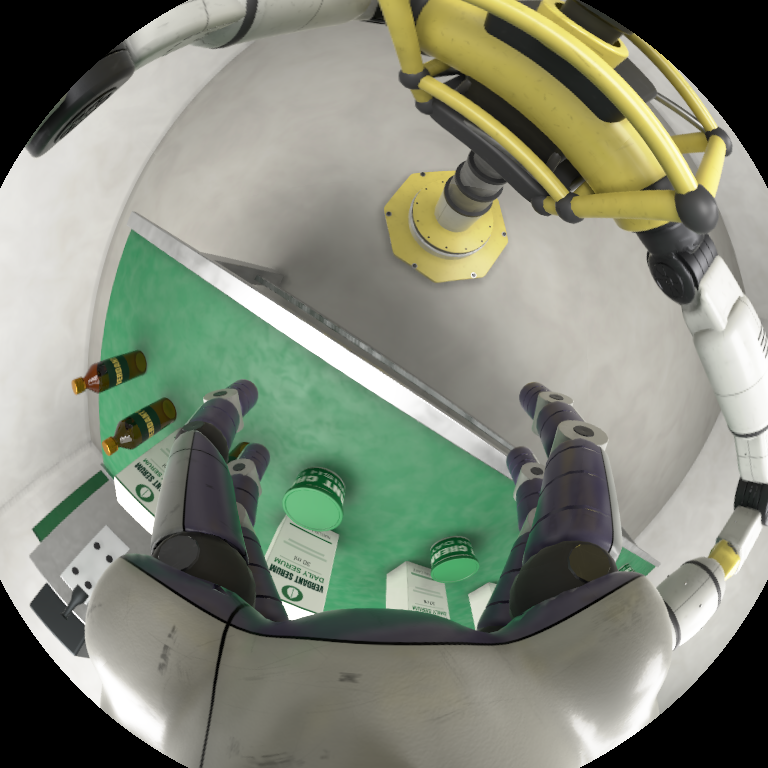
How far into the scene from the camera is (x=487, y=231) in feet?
2.965

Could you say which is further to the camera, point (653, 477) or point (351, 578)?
point (653, 477)

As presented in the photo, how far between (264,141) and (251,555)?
1745mm

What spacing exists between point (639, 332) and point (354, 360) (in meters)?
1.945

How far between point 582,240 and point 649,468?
221.2 cm

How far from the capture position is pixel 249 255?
1097 mm

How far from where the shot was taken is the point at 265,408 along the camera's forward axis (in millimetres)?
441

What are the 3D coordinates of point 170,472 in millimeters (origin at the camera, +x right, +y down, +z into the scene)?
(-76, 31, 66)

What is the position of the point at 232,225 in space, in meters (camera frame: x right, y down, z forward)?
(-0.810, -0.847, 1.042)

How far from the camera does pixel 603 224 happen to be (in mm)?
949

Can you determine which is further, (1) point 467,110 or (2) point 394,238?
(2) point 394,238

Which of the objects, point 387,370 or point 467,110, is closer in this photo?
point 467,110

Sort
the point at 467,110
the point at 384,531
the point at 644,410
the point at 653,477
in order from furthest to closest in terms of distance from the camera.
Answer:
the point at 653,477
the point at 644,410
the point at 384,531
the point at 467,110

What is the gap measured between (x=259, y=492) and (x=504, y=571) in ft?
0.578

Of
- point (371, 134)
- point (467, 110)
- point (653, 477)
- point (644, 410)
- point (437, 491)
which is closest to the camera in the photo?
point (467, 110)

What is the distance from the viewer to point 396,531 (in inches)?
20.60

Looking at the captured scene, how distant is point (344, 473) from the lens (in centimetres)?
47.7

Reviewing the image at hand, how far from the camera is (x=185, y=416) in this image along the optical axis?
0.456m

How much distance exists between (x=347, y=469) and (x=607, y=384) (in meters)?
1.702

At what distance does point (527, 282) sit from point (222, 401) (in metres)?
1.371

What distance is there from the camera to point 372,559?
22.05 inches

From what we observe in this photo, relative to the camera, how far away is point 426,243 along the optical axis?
3.180 ft

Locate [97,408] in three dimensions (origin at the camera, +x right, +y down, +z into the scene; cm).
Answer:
(-285.2, 24.4, 143.3)
